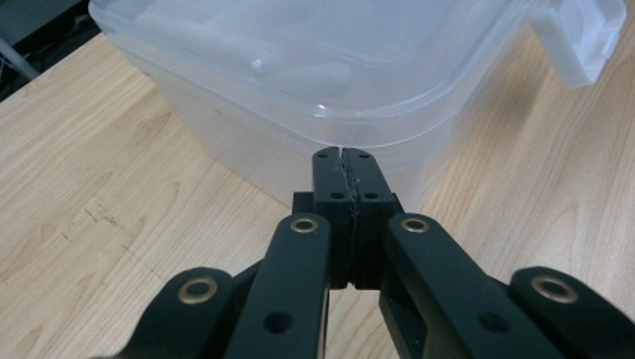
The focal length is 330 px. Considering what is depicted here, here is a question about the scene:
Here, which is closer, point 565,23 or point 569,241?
point 565,23

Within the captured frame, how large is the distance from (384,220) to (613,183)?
188 millimetres

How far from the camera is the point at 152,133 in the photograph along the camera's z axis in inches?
10.56

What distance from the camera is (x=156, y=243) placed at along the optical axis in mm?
213

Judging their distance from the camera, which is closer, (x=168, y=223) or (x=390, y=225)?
(x=390, y=225)

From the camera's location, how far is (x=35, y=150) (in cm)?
27.8

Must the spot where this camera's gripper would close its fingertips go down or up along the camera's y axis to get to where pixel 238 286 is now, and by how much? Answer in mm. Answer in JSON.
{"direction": "down", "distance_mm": 20}

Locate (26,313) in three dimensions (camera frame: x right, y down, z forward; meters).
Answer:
(-0.179, 0.082, 0.199)

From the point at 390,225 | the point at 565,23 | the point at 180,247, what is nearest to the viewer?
the point at 390,225

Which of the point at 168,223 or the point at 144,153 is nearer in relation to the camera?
the point at 168,223

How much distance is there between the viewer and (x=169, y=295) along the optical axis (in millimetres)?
59

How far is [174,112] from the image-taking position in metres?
0.280

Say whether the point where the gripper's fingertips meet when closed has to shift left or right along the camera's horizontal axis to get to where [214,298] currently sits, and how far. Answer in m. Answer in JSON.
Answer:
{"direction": "left", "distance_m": 0.028}

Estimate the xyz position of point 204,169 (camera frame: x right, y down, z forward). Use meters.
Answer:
(-0.084, -0.007, 0.240)

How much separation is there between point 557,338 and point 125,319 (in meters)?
0.211

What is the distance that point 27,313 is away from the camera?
0.199 m

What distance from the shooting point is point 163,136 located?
26.4 cm

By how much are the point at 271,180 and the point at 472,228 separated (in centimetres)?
12.2

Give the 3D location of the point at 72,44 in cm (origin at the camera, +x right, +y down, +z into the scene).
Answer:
(-119.7, -66.4, 157.4)

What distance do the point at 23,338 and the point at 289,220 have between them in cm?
21.7

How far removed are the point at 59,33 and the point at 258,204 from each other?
1986mm

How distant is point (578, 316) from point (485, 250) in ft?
0.456

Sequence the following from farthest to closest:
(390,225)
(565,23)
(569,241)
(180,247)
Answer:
(180,247) → (569,241) → (565,23) → (390,225)

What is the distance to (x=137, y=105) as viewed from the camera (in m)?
0.290

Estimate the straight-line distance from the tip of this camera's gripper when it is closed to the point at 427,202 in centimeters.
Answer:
10.6

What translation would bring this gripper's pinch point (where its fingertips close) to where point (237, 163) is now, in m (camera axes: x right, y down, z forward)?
(-0.064, -0.013, 0.106)

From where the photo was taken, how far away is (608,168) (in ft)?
0.641
